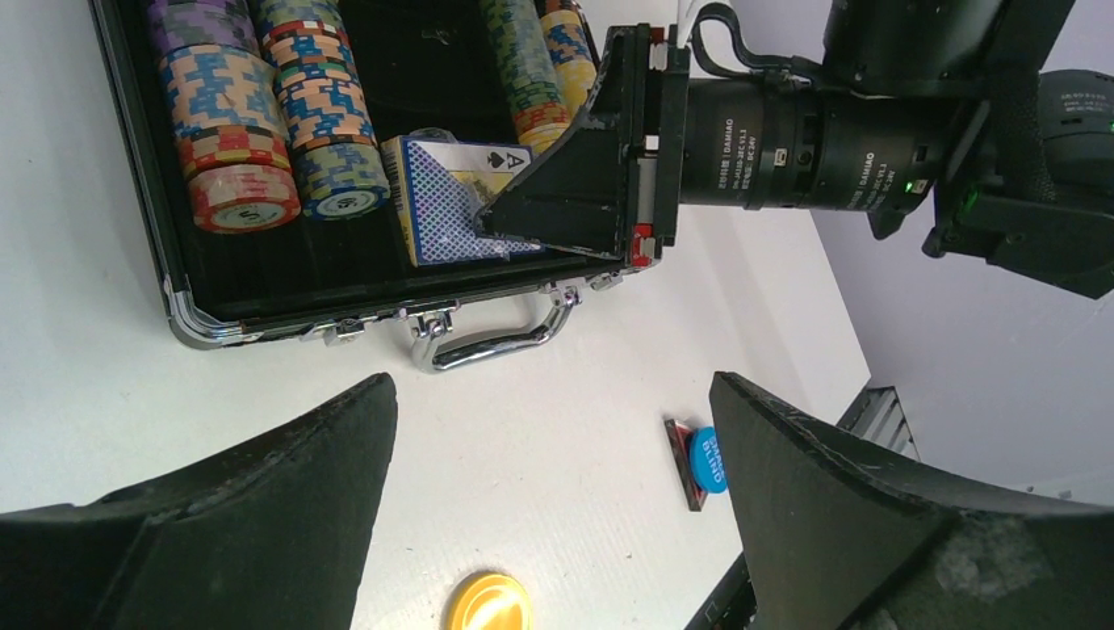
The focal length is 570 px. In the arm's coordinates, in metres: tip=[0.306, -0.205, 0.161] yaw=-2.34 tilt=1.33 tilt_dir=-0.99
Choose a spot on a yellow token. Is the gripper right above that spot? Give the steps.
Yellow token: at (493, 603)
Spot straight below the gripper: (333, 446)
Gap right in the image ≈ 0.093 m
Gap up in the image ≈ -0.072 m
Image right, in the arm's axes = (cos(yaw), sin(yaw)) = (cos(-2.34), sin(-2.34)) = (-0.696, -0.718)
Image up, in the arm's axes = (-sin(yaw), cos(yaw)) = (0.718, -0.696)
Move = gap right × image right + gap up × image up = 0.093 × (-0.696, -0.718) + (-0.072) × (0.718, -0.696) = (-0.116, -0.017) m
Target = tip + move = (0.306, -0.205) + (-0.116, -0.017) = (0.190, -0.222) m
Length of the move = √((-0.116)² + (-0.017)²) = 0.117 m
Lined up (within 0.02 m)? 0.117 ≥ 0.02, so no
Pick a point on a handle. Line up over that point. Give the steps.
Handle: at (435, 360)
Spot straight below the gripper: (333, 446)
Gap right in the image ≈ 0.045 m
Gap up in the image ≈ 0.049 m
Image right, in the arm's axes = (cos(yaw), sin(yaw)) = (cos(-2.34), sin(-2.34)) = (-0.696, -0.718)
Image up, in the arm's axes = (-sin(yaw), cos(yaw)) = (0.718, -0.696)
Move = gap right × image right + gap up × image up = 0.045 × (-0.696, -0.718) + 0.049 × (0.718, -0.696) = (0.004, -0.066) m
Target = tip + move = (0.306, -0.205) + (0.004, -0.066) = (0.310, -0.271) m
Length of the move = √(0.004² + (-0.066)²) = 0.066 m
Lined up already (within 0.02 m)? 0.066 ≥ 0.02, so no
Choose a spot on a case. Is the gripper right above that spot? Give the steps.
Case: at (304, 281)
Spot straight below the gripper: (333, 446)
Gap right in the image ≈ -0.032 m
Gap up in the image ≈ 0.065 m
Image right, in the arm's axes = (cos(yaw), sin(yaw)) = (cos(-2.34), sin(-2.34)) = (-0.696, -0.718)
Image up, in the arm's axes = (-sin(yaw), cos(yaw)) = (0.718, -0.696)
Move = gap right × image right + gap up × image up = -0.032 × (-0.696, -0.718) + 0.065 × (0.718, -0.696) = (0.069, -0.022) m
Target = tip + move = (0.306, -0.205) + (0.069, -0.022) = (0.375, -0.227) m
Length of the move = √(0.069² + (-0.022)²) = 0.072 m
Lined up (within 0.02 m)? 0.072 ≥ 0.02, so no
